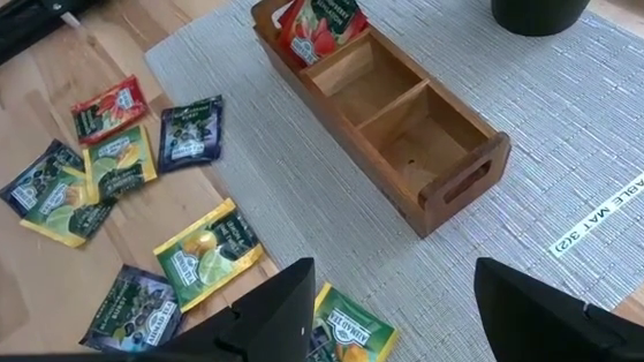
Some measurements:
Going straight to the yellow-green lemon tea sachet near (214,249) from the red strawberry sachet near (107,113), does the wrist move toward the image's right or left side?
Answer:
right
With x counting up from the image's left edge, would assigning the yellow-green lemon tea sachet near (214,249)'s x to the red strawberry sachet near (107,113) by mistake give an x that is too small or too large?
Answer:
too large
Moving your eyes downward from the top of the picture, which do you hit first: the red strawberry sachet near (107,113) or the yellow-green lemon tea sachet near (214,249)?
Answer:
the red strawberry sachet
